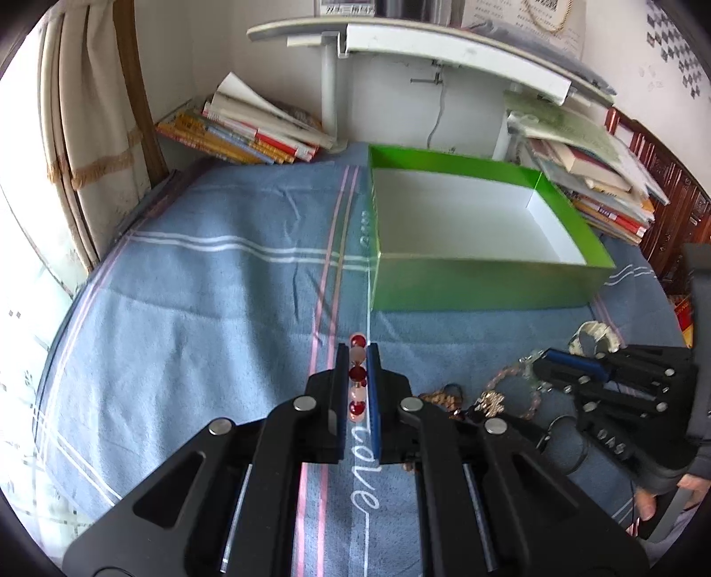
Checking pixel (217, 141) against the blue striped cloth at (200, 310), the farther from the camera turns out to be pixel (217, 141).
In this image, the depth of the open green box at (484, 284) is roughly 21.4 cm.
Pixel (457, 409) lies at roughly 17.0 cm from the camera.
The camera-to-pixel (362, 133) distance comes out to 51.8 cm.
